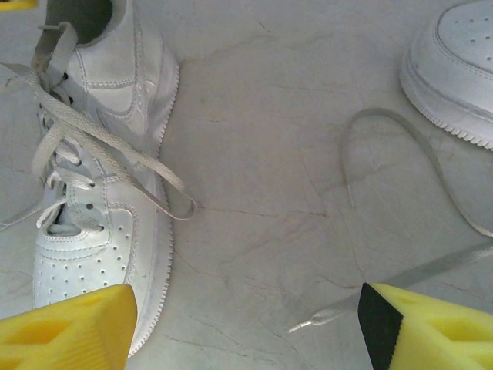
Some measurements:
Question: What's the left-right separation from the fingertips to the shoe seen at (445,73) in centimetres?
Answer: 14.0 right

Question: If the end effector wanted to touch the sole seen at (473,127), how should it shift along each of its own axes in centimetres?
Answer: 16.4 right; 1.5 up; 14.6 forward

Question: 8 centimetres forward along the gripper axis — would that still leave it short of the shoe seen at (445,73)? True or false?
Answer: true

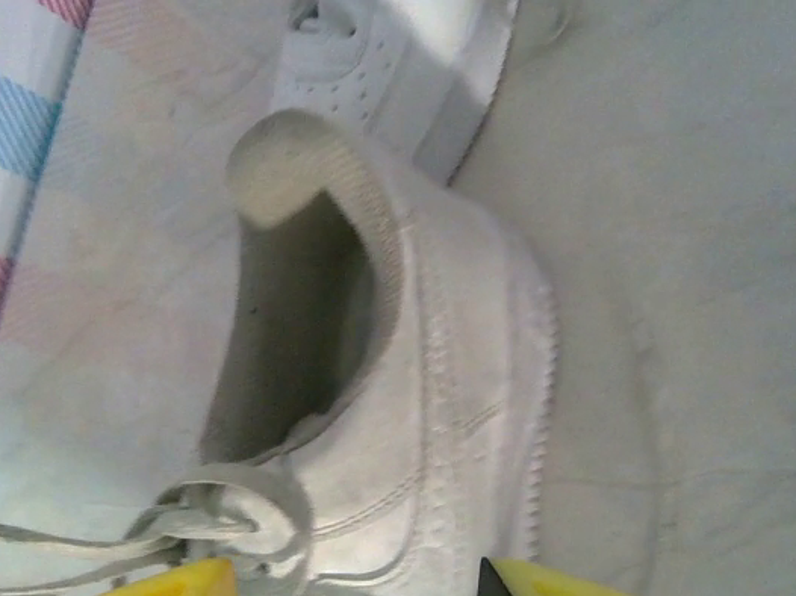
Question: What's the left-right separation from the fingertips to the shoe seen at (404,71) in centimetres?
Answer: 1.9 right

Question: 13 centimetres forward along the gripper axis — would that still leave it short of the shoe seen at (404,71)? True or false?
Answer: true

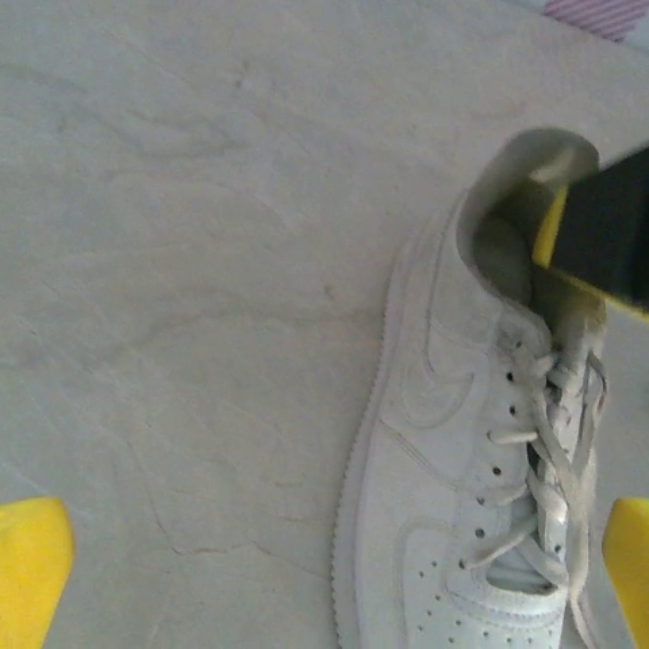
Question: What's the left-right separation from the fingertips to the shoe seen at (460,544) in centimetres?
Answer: 5.0 right

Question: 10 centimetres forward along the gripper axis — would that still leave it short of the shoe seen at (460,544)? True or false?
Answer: false

